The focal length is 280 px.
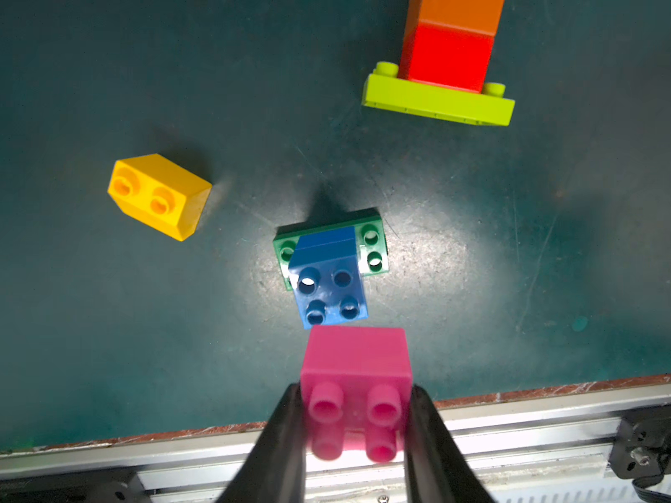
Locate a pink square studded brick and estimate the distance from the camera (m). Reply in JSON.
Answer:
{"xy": [356, 361], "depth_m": 0.081}

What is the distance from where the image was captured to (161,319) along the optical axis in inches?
7.70

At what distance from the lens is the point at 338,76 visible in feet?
0.454

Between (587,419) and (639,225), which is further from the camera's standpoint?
(587,419)

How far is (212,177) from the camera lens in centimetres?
16.1

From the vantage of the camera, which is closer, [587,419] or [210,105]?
[210,105]

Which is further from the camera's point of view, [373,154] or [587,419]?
[587,419]

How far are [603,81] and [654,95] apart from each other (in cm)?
3.0

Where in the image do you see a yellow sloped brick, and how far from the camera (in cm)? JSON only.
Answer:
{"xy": [164, 196], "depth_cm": 13.9}

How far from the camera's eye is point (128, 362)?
0.689 ft

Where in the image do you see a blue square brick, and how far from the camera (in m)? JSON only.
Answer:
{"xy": [329, 282], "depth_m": 0.134}

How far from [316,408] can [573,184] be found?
0.175m

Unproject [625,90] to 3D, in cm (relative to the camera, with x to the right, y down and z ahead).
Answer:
(15.0, -7.8, 13.1)

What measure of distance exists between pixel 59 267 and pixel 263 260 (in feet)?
0.407

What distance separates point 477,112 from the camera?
4.46 inches

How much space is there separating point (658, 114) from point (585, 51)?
5.4 centimetres

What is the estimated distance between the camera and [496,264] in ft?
0.557

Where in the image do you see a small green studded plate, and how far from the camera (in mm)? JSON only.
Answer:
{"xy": [371, 243], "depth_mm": 159}

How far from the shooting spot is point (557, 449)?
0.226 metres

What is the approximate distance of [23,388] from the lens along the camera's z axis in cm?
22.2

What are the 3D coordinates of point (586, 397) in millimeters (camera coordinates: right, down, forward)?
(196, 107, 206)
